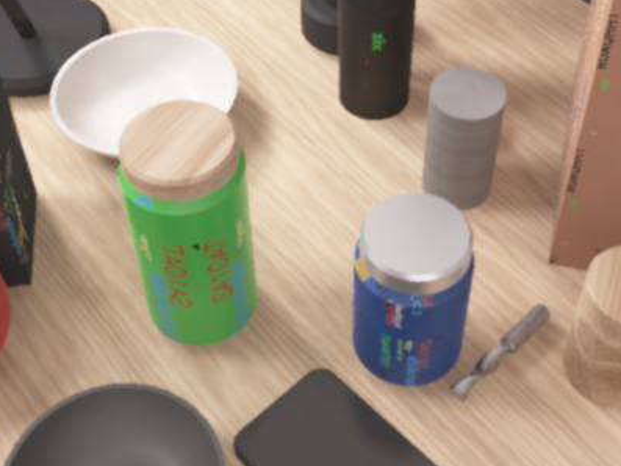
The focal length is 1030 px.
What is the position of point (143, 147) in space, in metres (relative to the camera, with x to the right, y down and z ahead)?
(-0.080, -0.041, 0.494)

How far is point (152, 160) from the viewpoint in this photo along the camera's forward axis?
1.603 ft

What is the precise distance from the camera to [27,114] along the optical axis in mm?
707

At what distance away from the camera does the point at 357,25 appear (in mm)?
638

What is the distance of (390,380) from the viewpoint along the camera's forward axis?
56.2cm

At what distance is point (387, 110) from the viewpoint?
0.692 metres

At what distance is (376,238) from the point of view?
0.507m

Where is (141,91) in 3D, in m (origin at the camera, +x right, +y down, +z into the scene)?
(-0.118, -0.098, 0.714)

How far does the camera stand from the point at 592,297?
513mm

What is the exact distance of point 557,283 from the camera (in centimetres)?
61.1

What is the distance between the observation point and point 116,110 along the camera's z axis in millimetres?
702
